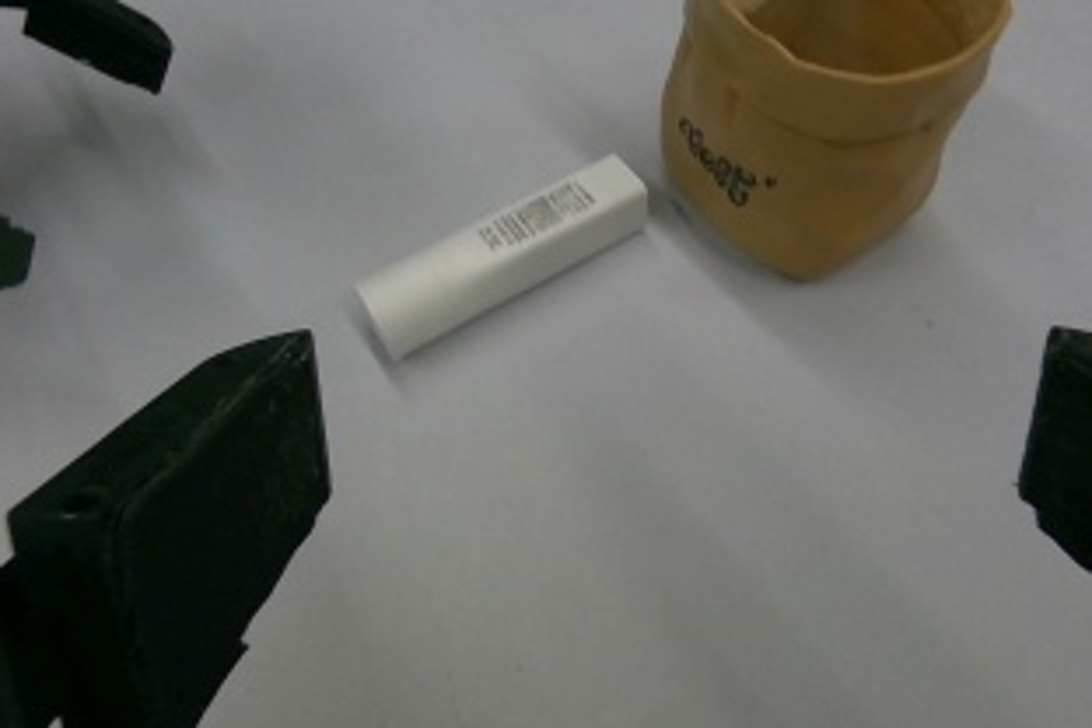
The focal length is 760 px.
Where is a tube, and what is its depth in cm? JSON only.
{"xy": [502, 253], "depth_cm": 21.3}
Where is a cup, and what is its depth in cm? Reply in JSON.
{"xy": [827, 106], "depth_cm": 17.5}
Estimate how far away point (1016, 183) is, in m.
0.25
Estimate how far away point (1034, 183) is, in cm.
24.9
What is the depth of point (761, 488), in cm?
19.5
